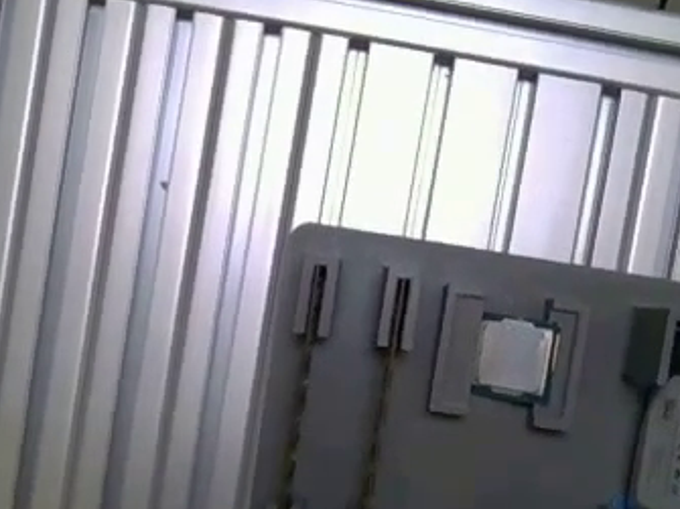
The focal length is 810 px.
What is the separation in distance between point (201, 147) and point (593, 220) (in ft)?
0.596

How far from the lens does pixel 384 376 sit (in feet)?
1.167

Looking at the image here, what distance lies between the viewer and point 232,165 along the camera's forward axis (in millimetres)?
370

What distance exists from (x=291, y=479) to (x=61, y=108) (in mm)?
196

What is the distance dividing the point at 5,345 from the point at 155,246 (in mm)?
82

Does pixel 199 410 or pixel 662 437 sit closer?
pixel 662 437

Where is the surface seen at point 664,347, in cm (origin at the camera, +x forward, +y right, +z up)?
(32.6, 13.3, -3.8)

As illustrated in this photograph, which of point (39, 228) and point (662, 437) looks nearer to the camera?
point (662, 437)

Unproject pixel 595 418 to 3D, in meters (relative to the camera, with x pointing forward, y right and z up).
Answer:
(0.358, 0.117, -0.075)

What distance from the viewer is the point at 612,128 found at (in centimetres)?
37.6

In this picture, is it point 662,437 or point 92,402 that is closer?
point 662,437

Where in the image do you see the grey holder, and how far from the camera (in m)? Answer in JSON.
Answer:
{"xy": [480, 497], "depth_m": 0.355}

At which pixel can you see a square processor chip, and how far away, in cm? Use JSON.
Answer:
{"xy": [518, 353], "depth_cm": 35.2}

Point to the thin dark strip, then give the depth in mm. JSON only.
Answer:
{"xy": [299, 424], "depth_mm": 355}

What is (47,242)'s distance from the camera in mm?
365

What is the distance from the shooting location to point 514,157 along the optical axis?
0.373 metres

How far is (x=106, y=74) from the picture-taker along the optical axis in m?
0.371

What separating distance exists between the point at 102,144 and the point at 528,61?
196 millimetres

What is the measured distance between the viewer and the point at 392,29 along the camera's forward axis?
0.376 metres

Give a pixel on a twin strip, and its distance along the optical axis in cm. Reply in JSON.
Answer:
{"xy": [374, 457], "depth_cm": 35.2}

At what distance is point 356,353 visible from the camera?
35.7 cm
